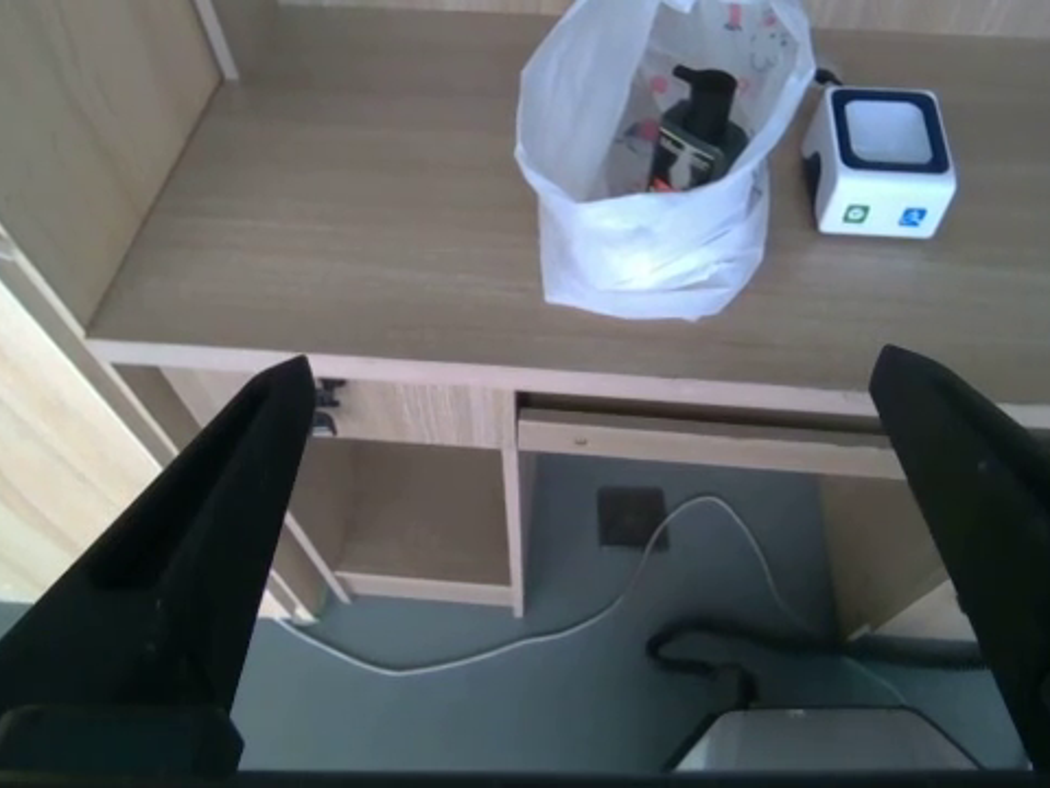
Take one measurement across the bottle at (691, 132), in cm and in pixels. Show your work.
True size ~ 6.0 cm
Edge pixels: (660, 124), (745, 146)
Apparent size = sqrt((745 - 660)**2 + (146 - 124)**2) = 88 px
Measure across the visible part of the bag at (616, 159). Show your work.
True size ~ 16.4 cm
Edge pixels: (517, 159), (764, 159)
Apparent size = 764 - 517 = 247 px
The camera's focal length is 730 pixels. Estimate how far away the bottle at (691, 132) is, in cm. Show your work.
Depth = focal length * true size / apparent size = 730 * 6.0 / 88 = 49.8 cm
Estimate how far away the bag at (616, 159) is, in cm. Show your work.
Depth = focal length * true size / apparent size = 730 * 16.4 / 247 = 48.5 cm
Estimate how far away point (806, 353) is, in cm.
51.3
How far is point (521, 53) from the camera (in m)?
0.723
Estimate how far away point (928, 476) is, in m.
0.109
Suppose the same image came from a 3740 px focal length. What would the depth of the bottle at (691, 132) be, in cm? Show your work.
Depth = focal length * true size / apparent size = 3740 * 6.0 / 88 = 255.0 cm
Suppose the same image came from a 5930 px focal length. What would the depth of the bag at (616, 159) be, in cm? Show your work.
Depth = focal length * true size / apparent size = 5930 * 16.4 / 247 = 393.7 cm
